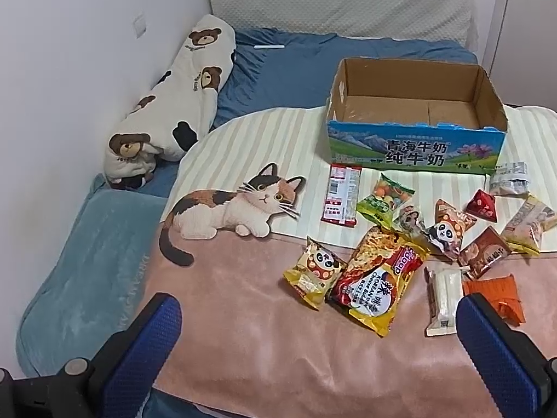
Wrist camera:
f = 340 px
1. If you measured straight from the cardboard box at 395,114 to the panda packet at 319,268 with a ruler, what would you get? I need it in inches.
They're about 16.1 inches apart.
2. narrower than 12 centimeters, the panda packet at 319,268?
Yep.
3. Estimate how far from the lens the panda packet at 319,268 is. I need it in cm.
51.6 centimeters.
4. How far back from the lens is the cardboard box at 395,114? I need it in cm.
I'd say 73.6 centimeters.
